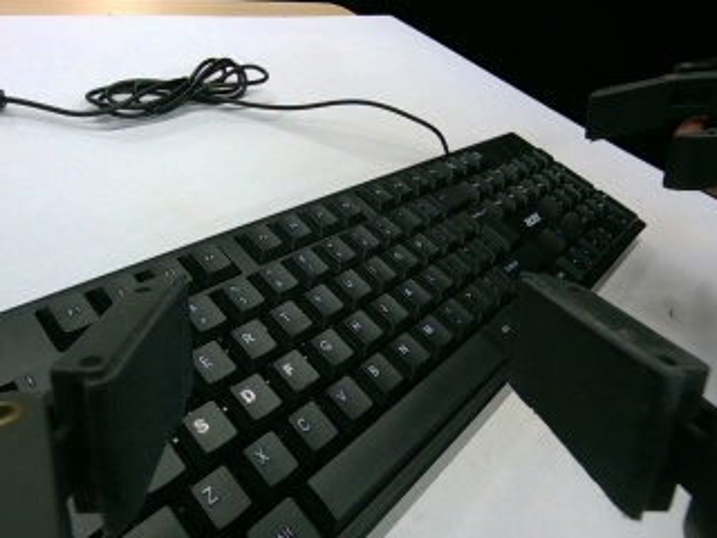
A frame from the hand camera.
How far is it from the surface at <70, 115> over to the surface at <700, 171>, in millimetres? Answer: 307 mm
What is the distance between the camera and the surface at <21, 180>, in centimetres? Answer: 22.1 cm from the camera.
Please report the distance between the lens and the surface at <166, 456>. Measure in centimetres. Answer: Estimated at 13.7 cm.
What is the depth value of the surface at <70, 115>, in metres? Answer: Maybe 0.260 m.
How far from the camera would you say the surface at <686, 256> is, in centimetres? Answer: Somewhere near 40.4 cm.
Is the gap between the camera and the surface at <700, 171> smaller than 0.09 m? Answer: no
